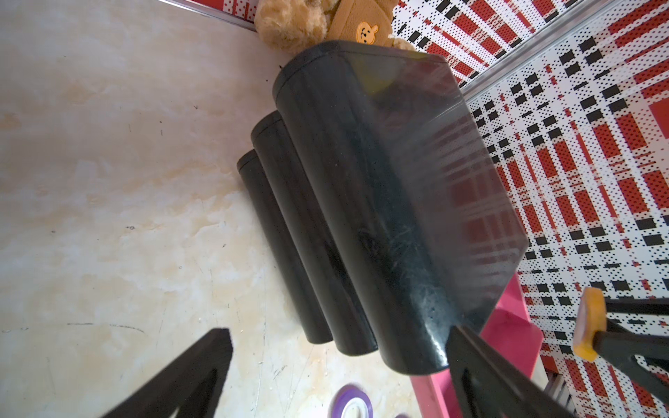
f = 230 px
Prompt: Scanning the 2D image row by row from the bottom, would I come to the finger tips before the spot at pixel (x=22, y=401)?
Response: No.

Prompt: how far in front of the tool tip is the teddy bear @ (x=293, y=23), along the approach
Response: Around 11.0 in forward.

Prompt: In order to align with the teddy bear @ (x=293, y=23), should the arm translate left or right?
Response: Pretty sure it's left.

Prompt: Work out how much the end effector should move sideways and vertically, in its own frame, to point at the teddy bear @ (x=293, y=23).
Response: You'd move 2.0 in left and 5.7 in up.

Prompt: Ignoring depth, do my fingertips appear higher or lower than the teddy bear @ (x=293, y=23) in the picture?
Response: In the picture, the fingertips appear lower than the teddy bear @ (x=293, y=23).

